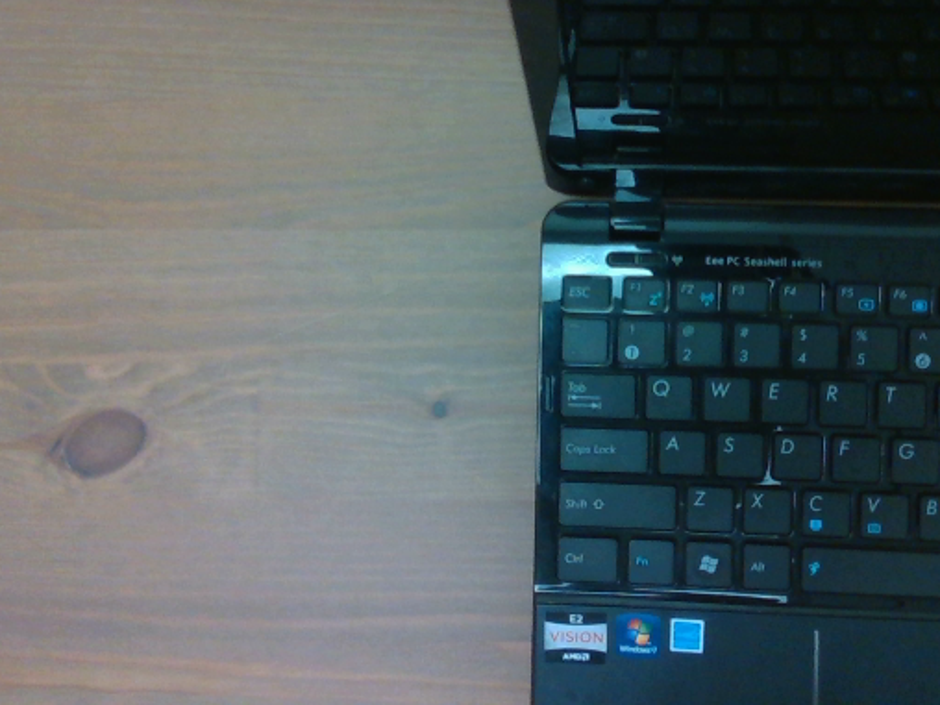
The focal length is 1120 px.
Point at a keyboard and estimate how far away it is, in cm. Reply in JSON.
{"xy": [855, 445], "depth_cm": 33.2}
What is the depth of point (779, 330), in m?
0.336
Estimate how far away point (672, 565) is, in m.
0.330
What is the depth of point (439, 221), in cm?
37.6
